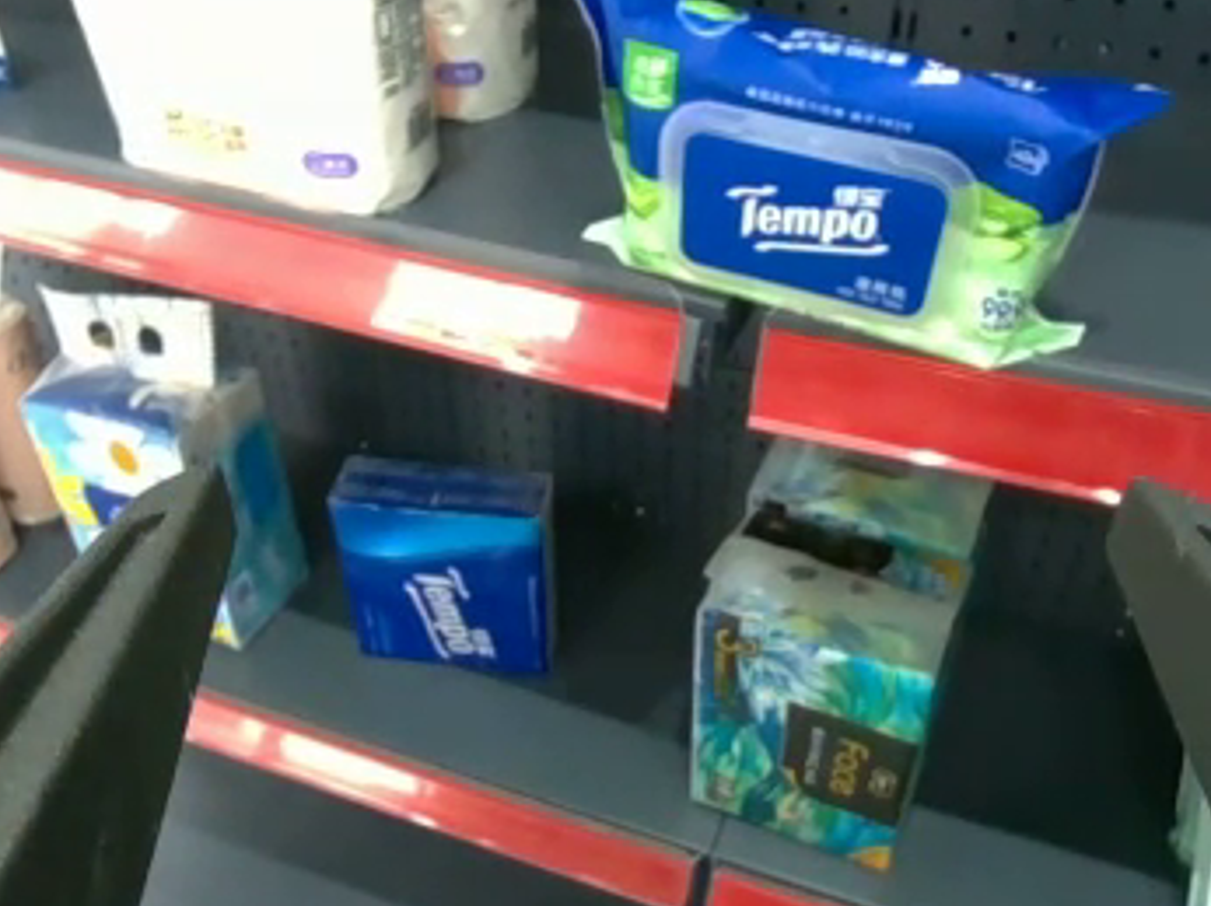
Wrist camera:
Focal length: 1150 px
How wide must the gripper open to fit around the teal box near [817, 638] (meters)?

Approximately 0.133 m.

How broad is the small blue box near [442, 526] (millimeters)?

Probably around 150 mm.

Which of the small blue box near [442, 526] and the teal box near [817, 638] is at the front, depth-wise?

The teal box is in front.

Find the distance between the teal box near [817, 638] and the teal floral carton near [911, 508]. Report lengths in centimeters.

About 11.8 cm.

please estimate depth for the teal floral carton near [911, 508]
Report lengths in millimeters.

Looks like 676 mm.

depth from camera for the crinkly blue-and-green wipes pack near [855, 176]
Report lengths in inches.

Close to 15.5 in.

